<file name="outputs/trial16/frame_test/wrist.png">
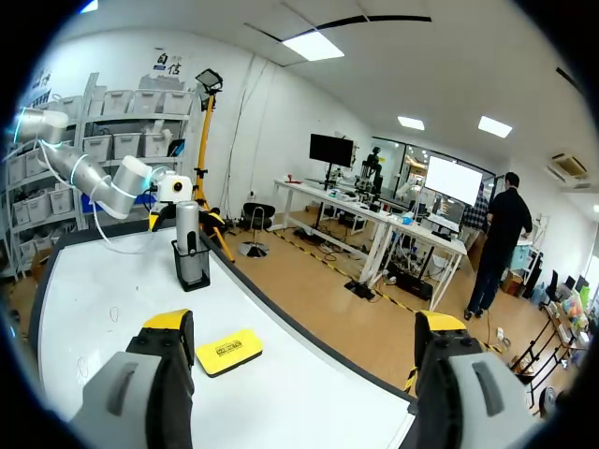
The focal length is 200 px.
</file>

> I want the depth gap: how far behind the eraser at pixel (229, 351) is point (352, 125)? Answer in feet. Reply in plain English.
The depth of point (352, 125) exceeds that of the eraser at pixel (229, 351) by 13.5 ft.
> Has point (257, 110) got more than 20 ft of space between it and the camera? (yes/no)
no
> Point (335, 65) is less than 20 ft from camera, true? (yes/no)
yes
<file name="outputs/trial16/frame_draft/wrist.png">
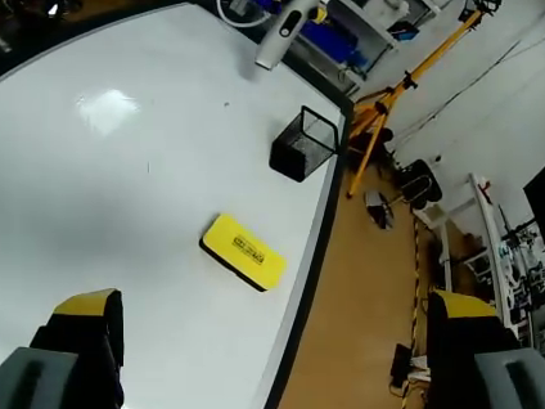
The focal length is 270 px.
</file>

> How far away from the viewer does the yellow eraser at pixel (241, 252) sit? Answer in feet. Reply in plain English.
Measured from the camera, the yellow eraser at pixel (241, 252) is 1.1 ft away.
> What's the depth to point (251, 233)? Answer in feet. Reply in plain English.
From the lens, point (251, 233) is about 1.2 ft away.
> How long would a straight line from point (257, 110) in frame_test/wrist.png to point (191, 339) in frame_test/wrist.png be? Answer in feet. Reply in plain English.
The Euclidean distance from point (257, 110) in frame_test/wrist.png to point (191, 339) in frame_test/wrist.png measures 10.2 ft.
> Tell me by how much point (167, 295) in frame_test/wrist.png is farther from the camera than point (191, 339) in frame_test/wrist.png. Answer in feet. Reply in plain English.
Behind point (191, 339) in frame_test/wrist.png, at a greater camera distance, sits point (167, 295) in frame_test/wrist.png, by 0.9 ft.
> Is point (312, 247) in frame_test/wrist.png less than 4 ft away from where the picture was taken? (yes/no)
no
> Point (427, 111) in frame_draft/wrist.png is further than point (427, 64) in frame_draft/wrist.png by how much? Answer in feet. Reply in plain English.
The distance from the camera to point (427, 111) in frame_draft/wrist.png exceeds that to point (427, 64) in frame_draft/wrist.png by 2.5 ft.
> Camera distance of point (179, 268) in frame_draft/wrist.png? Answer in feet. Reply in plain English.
The camera is separated from point (179, 268) in frame_draft/wrist.png by 1.0 ft.
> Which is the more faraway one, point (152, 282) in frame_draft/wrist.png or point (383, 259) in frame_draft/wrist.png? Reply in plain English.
When point (152, 282) in frame_draft/wrist.png and point (383, 259) in frame_draft/wrist.png are compared by camera distance, the farther is point (383, 259) in frame_draft/wrist.png.
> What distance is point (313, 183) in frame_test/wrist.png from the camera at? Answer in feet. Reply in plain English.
The distance between the lens and point (313, 183) in frame_test/wrist.png is 9.2 ft.
